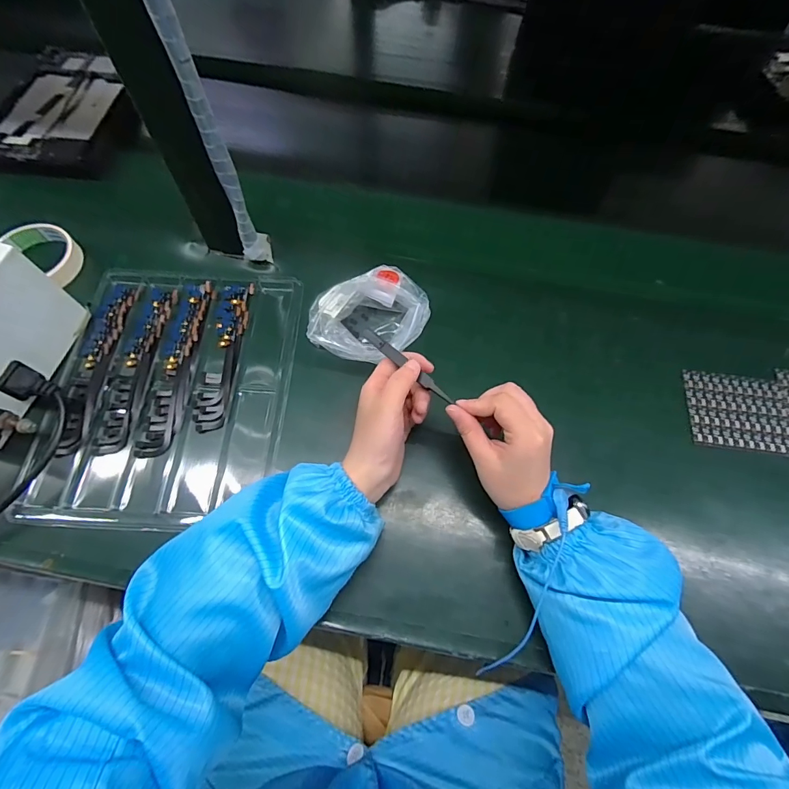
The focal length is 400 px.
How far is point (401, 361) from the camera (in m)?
0.332
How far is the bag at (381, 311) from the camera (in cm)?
42.1
